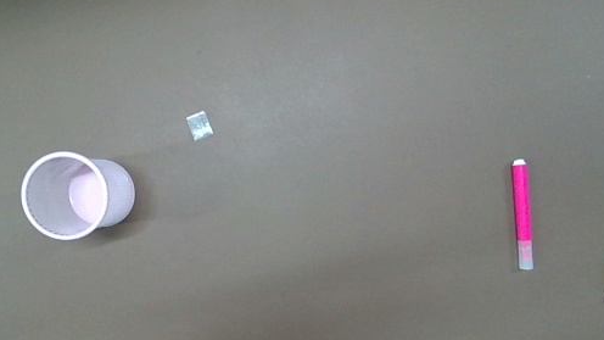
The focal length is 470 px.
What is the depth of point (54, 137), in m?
0.568
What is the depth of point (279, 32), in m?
0.553
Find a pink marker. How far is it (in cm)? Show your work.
Pixel: (520, 217)
Edges: (518, 160), (526, 269)
Span in pixels = sqrt((526 - 518)^2 + (269 - 160)^2) = 109 px
Physical span ≈ 13.2 cm
Distance = focal length * physical span / span in pixels = 470 * 13.2 / 109 = 56.9 cm
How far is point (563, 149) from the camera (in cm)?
55.7
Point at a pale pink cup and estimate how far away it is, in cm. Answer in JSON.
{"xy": [76, 194], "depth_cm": 55.6}
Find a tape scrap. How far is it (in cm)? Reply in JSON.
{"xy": [201, 126], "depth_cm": 56.4}
